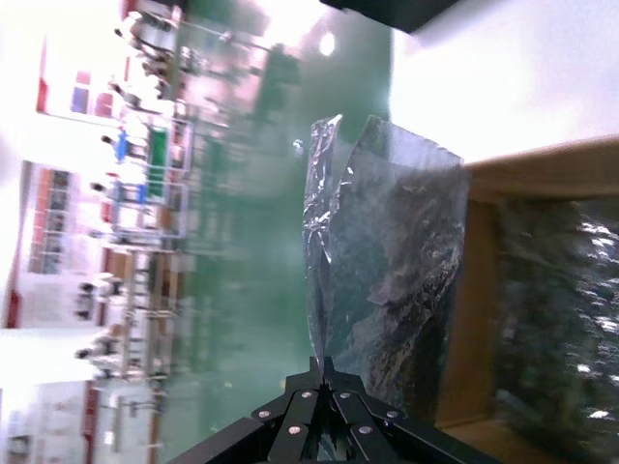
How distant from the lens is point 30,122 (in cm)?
610.8

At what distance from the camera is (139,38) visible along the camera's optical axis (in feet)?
13.398

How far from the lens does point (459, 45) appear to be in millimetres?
489

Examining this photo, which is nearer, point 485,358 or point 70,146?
point 485,358

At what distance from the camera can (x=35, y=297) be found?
6.151 meters

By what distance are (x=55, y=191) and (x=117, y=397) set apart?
11.491ft

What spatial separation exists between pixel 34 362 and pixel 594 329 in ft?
23.305

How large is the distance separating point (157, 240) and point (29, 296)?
228.2 cm

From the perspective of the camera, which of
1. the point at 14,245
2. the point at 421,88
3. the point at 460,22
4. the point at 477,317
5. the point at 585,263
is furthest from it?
the point at 14,245

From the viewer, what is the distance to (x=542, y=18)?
1.296 ft

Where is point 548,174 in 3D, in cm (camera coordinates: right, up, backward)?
(16.9, 3.9, -26.2)

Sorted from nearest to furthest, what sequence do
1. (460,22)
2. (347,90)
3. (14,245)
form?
(460,22)
(347,90)
(14,245)

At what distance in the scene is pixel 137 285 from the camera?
5971mm

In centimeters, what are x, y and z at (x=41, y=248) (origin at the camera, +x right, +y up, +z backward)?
(-438.8, -30.8, -620.1)

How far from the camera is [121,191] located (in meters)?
5.894

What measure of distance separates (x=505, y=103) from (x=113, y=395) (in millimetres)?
6803

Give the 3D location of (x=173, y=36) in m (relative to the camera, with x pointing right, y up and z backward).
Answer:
(-1.409, 2.051, -3.977)

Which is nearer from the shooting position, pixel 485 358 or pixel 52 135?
pixel 485 358

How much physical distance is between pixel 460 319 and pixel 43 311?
7468 millimetres

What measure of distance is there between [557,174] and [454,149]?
23.2 centimetres

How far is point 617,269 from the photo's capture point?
0.972ft

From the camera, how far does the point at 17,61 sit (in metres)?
6.009

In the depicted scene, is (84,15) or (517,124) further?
(84,15)
